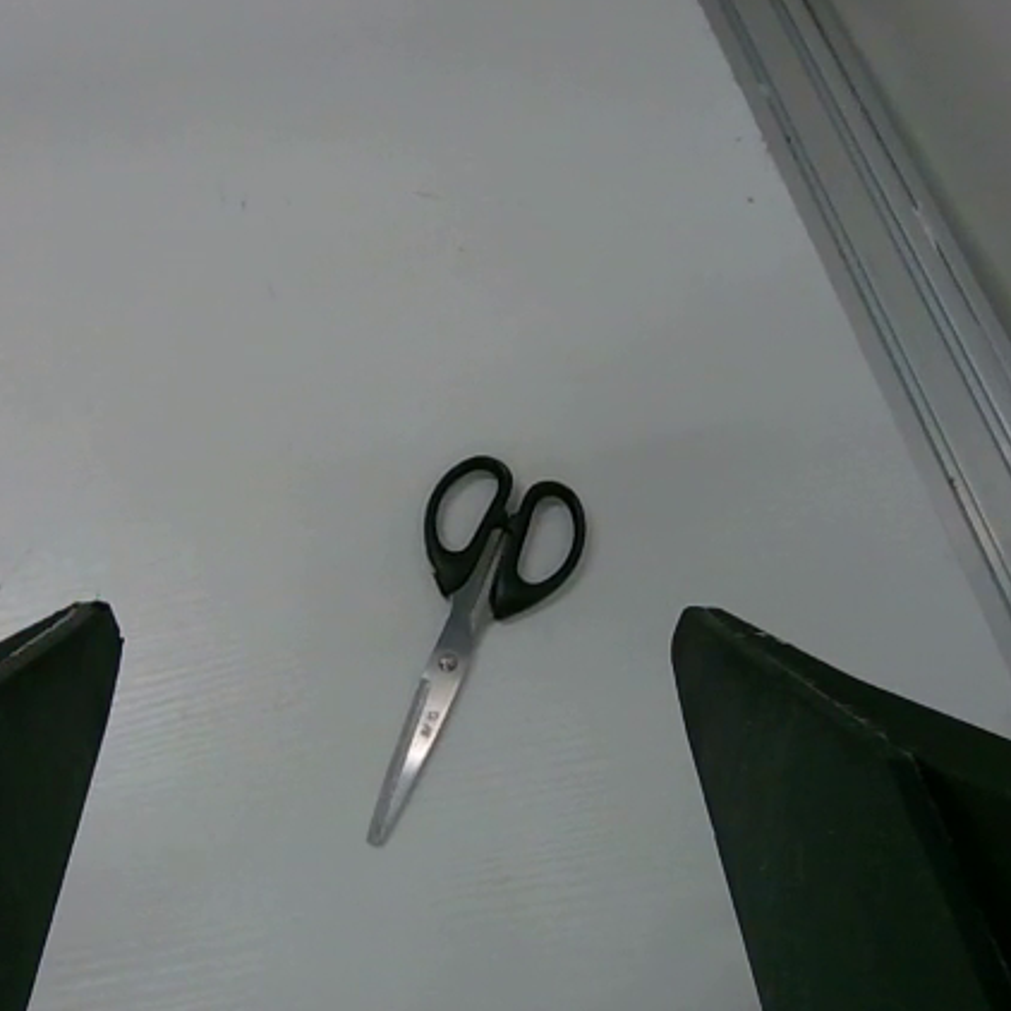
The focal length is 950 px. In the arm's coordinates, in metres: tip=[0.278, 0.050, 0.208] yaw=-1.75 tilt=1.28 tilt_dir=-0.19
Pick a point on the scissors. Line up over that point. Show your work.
Scissors: at (470, 576)
Spot straight below the gripper: (390, 794)
Gap right in the picture ≈ 0.032 m
Gap up in the picture ≈ 0.083 m
Picture right, in the arm's axes = (cos(yaw), sin(yaw)) = (cos(-1.75), sin(-1.75)) = (-0.178, -0.984)
Picture up, in the arm's axes = (-sin(yaw), cos(yaw)) = (0.984, -0.178)
Move = gap right × picture right + gap up × picture up = 0.032 × (-0.178, -0.984) + 0.083 × (0.984, -0.178) = (0.076, -0.046) m
New position = tip + move = (0.278, 0.050) + (0.076, -0.046) = (0.354, 0.004) m
Length of the move = √(0.076² + (-0.046)²) = 0.089 m
Lined up before moving (within 0.02 m)? 0.089 ≥ 0.02, so no
